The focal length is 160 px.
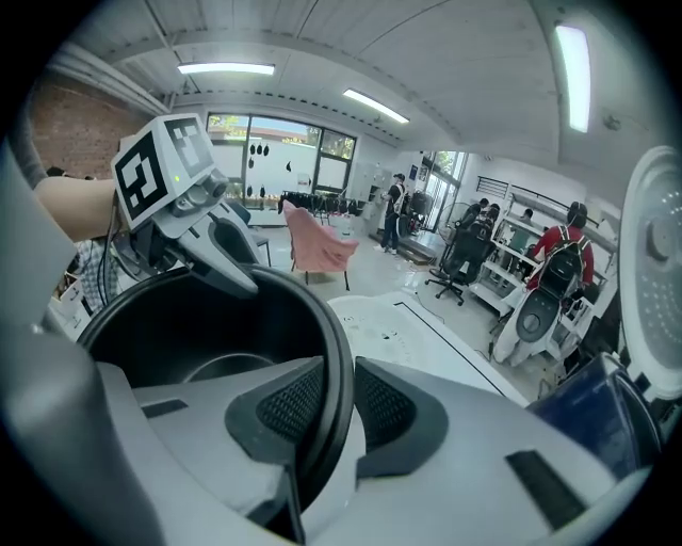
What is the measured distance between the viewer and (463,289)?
256.7cm

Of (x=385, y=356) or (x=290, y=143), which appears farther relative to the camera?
(x=290, y=143)

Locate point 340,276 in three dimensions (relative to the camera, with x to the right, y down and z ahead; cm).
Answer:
(-0.9, -2.8, 220.1)

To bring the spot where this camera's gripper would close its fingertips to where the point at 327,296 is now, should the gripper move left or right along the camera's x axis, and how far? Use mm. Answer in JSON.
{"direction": "left", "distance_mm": 143}

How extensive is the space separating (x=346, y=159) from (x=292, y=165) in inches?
57.24

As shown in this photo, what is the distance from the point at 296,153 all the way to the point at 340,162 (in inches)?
45.90

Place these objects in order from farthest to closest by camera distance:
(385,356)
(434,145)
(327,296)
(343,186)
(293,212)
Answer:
(343,186) → (434,145) → (327,296) → (293,212) → (385,356)

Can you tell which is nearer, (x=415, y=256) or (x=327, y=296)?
(x=327, y=296)

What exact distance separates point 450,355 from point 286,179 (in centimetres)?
432.8

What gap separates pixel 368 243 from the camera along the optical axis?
12.465 ft

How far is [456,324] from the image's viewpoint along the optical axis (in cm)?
167.8

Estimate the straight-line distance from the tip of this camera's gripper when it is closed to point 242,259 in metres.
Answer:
0.162

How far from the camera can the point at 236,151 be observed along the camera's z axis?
256.4 cm

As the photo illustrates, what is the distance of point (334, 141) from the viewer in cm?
331.1

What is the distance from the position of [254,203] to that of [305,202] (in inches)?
65.87

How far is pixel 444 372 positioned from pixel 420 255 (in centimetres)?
363.5

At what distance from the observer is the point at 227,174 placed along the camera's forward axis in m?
2.740

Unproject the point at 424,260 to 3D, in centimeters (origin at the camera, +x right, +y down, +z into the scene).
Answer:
(182.8, -39.7, 328.8)

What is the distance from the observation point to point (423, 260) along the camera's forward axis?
327.4 centimetres

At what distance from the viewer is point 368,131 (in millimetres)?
3236

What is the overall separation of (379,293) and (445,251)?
1.304 metres

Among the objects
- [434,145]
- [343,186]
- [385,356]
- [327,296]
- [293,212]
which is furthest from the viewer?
[343,186]

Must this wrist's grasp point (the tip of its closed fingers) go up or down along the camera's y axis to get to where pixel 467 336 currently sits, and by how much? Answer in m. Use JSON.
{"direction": "down", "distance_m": 0.612}

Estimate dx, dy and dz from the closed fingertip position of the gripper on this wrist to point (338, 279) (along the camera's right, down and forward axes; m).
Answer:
(-0.030, -0.038, 2.024)

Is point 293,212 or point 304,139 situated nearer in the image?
point 293,212

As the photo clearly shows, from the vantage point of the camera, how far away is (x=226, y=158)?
2.539 meters

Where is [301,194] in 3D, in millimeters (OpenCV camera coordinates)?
(-695, -1462, 2568)
